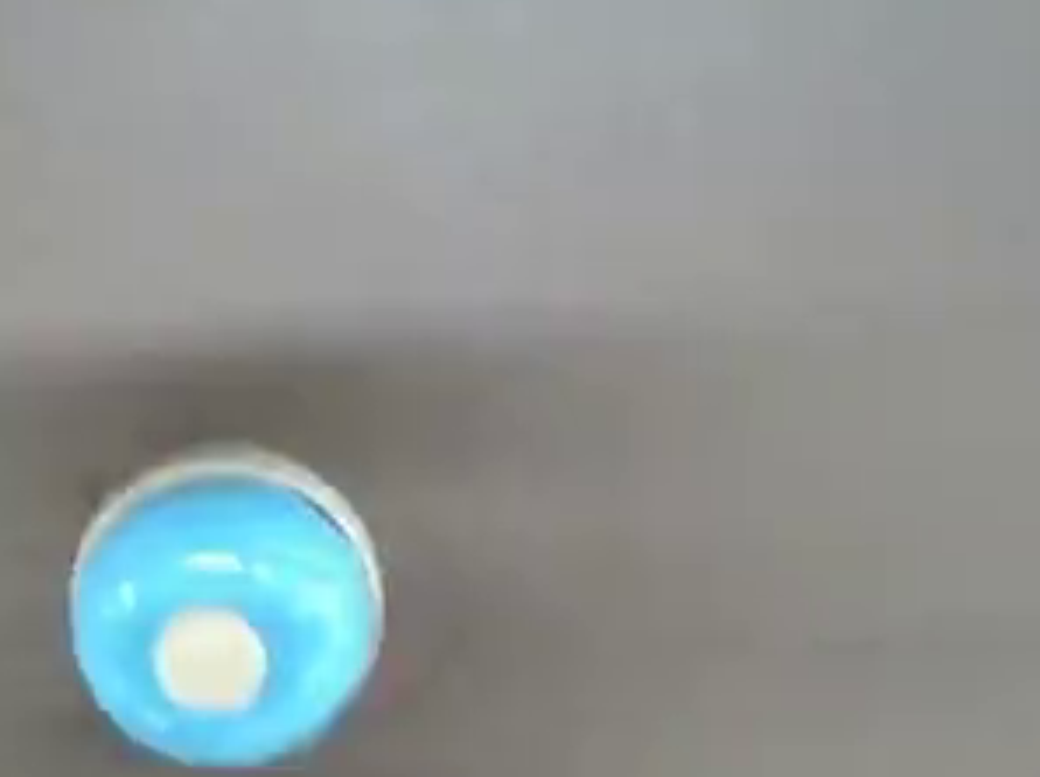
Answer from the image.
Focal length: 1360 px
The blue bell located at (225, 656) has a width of 0.06 m.
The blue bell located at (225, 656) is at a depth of 0.25 m.
